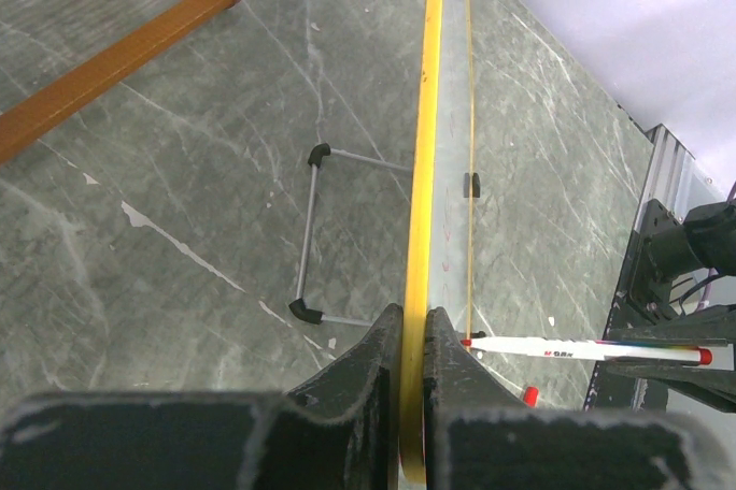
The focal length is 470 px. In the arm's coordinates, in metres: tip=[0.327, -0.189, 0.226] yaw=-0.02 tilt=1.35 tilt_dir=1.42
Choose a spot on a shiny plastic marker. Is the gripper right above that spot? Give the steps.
Shiny plastic marker: at (531, 346)
Going straight down, the gripper lands at: (268, 395)
Error right in the image ≈ 0.095 m
Error up in the image ≈ 0.014 m
Image right, in the arm's axes = (cos(yaw), sin(yaw)) = (cos(-0.02), sin(-0.02)) = (1.000, -0.020)
Image up, in the arm's axes = (-sin(yaw), cos(yaw)) = (0.020, 1.000)
Move = error right · image right + error up · image up = 0.095 · (1.000, -0.020) + 0.014 · (0.020, 1.000) = (0.095, 0.012) m
Target = tip + move = (0.327, -0.189) + (0.095, 0.012) = (0.422, -0.177) m
Distance to move = √(0.095² + 0.012²) = 0.096 m
Lined up (within 0.02 m)? 0.096 ≥ 0.02, so no
